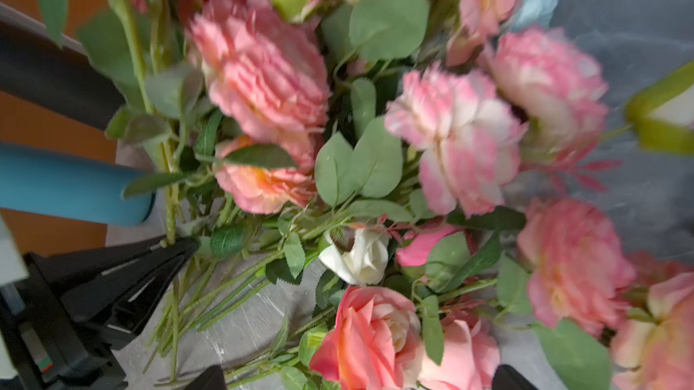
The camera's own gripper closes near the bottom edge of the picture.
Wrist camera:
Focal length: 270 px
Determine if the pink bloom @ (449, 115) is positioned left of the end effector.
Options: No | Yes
No

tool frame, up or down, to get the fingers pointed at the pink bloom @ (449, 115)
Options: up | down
up

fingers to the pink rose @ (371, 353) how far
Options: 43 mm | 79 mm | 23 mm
79 mm

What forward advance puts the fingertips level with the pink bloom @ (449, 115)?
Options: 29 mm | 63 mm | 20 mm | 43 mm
63 mm

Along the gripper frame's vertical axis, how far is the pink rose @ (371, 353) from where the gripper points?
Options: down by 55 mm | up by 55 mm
down by 55 mm

